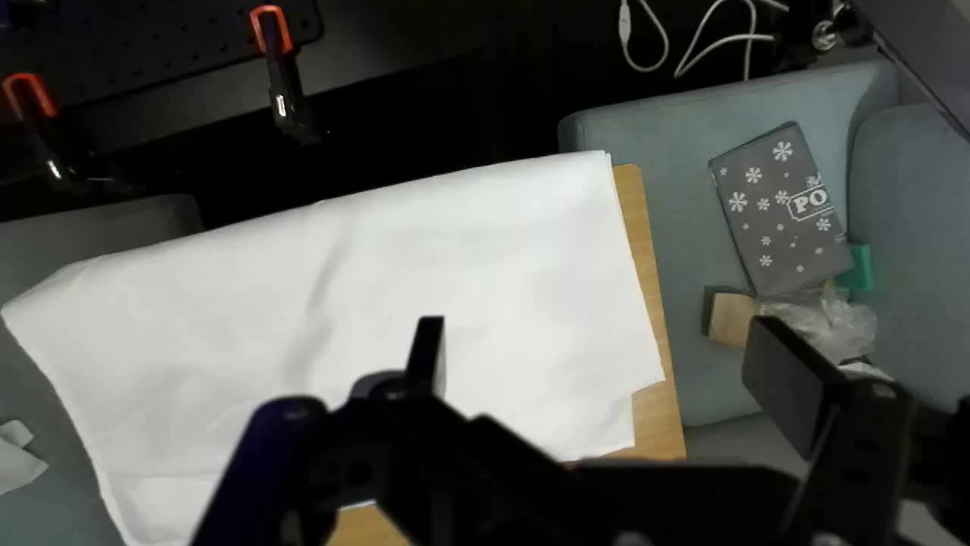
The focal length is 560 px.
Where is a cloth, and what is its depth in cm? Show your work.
Pixel: (485, 251)
Edge pixels: (68, 413), (639, 289)
Apparent size = sqrt((639 - 68)^2 + (413 - 289)^2) = 584 px
True size: about 67.1 cm
Depth = focal length * true size / apparent size = 560 * 67.1 / 584 = 64.3 cm
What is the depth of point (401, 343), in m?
0.657
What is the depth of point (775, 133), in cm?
100.9
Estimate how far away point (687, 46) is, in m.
1.284
